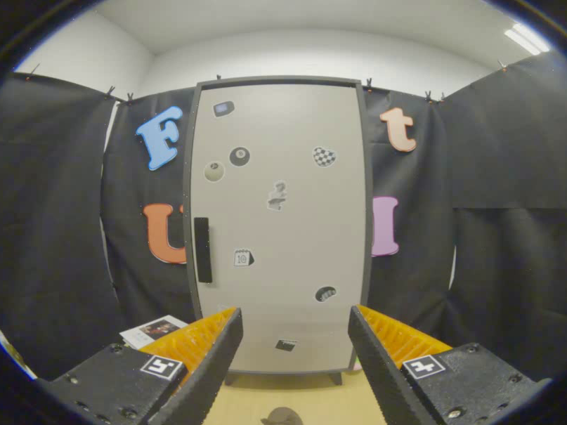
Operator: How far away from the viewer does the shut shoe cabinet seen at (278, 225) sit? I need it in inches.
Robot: I'd estimate 18.3 inches.
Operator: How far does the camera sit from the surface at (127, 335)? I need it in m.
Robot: 0.557 metres from the camera.
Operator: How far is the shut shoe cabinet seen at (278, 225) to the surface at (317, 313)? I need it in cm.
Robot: Somewhere around 24.3 centimetres.
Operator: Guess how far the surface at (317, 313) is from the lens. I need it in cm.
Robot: Around 46.5 centimetres.
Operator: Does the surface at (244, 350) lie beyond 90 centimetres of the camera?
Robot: No
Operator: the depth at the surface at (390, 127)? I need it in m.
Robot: Around 1.043 metres.
